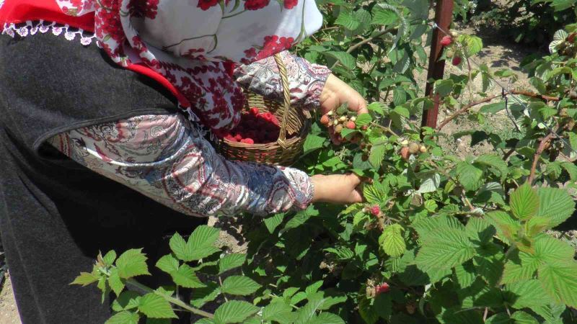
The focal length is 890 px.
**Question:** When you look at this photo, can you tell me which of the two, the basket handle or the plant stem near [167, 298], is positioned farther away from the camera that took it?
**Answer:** basket handle

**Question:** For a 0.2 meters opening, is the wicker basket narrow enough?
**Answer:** Yes

